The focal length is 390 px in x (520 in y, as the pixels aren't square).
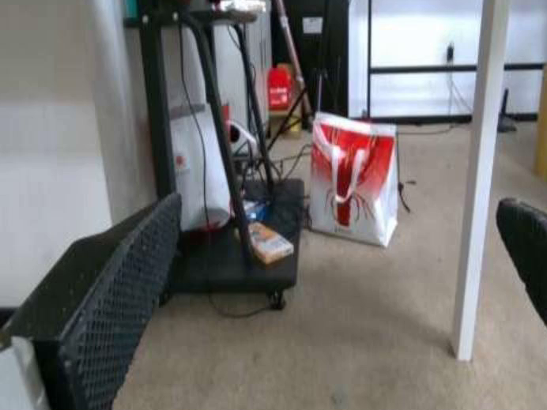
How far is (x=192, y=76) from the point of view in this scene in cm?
131.3

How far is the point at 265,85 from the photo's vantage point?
2451mm

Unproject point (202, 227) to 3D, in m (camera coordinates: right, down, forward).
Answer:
(-0.220, 0.055, 1.230)

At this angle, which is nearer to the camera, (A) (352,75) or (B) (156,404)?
(B) (156,404)

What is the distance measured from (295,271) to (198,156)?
376 millimetres

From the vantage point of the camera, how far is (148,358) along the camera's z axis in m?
0.928

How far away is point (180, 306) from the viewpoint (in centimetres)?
109.1

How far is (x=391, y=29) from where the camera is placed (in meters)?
2.700

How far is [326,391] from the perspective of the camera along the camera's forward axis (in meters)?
0.797

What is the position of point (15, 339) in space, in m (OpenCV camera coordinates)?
(-0.047, 0.018, 0.074)

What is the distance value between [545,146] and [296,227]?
1300 mm

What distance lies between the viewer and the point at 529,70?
2440mm

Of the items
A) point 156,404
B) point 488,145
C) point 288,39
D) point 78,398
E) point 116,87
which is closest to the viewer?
point 78,398

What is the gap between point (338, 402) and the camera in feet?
2.529

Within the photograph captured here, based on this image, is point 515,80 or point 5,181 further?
point 515,80

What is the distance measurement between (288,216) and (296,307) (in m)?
0.313

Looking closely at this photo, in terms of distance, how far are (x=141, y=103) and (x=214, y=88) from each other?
0.255m

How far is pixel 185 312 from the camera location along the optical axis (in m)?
1.061

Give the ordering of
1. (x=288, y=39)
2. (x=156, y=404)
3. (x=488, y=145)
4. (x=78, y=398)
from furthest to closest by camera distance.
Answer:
(x=288, y=39), (x=156, y=404), (x=488, y=145), (x=78, y=398)

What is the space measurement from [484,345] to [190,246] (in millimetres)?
821

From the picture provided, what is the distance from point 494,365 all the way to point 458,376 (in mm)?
92

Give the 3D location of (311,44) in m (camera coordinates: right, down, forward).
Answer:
(0.275, -0.853, 2.687)

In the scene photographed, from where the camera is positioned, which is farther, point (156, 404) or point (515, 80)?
point (515, 80)
